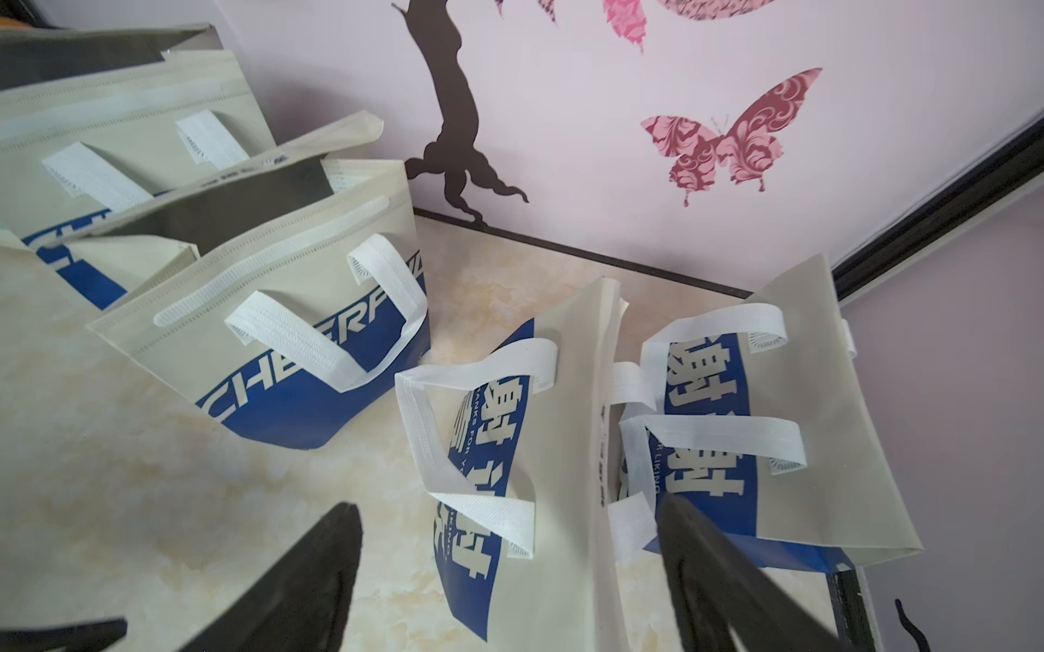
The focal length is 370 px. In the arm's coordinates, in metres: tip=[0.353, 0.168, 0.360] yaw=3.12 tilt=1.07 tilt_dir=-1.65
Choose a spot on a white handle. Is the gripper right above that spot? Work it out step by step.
White handle: pixel (505, 514)
Going straight down, the gripper lands at: (483, 558)
Error right in the image ~ 0.010 m
Error up in the image ~ 0.016 m
Image right, in the arm's axes = (cos(yaw), sin(yaw)) = (cos(3.12), sin(3.12)) = (-1.000, 0.022)
Image up, in the arm's axes = (-sin(yaw), cos(yaw)) = (-0.022, -1.000)
Move = error right * image right + error up * image up = 0.010 * (-1.000, 0.022) + 0.016 * (-0.022, -1.000) = (-0.010, -0.016) m
Goal = tip + move = (0.353, 0.168) + (-0.010, -0.016) = (0.343, 0.152) m
Distance to move = sqrt((-0.010)**2 + (-0.016)**2) = 0.019 m
Lined up (within 0.02 m)? 0.019 < 0.02, so yes
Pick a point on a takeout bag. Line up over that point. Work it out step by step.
Takeout bag: pixel (114, 134)
Going straight down, the gripper lands at: (483, 558)
Error right in the image ~ -0.277 m
Error up in the image ~ 0.227 m
Image right, in the arm's axes = (cos(yaw), sin(yaw)) = (cos(3.12), sin(3.12)) = (-1.000, 0.022)
Image up, in the arm's axes = (-sin(yaw), cos(yaw)) = (-0.022, -1.000)
Move = error right * image right + error up * image up = -0.277 * (-1.000, 0.022) + 0.227 * (-0.022, -1.000) = (0.272, -0.233) m
Goal = tip + move = (0.353, 0.168) + (0.272, -0.233) = (0.625, -0.065) m
Distance to move = sqrt(0.272**2 + (-0.233)**2) = 0.358 m
Lined up to begin with (within 0.02 m)? 0.358 >= 0.02, so no
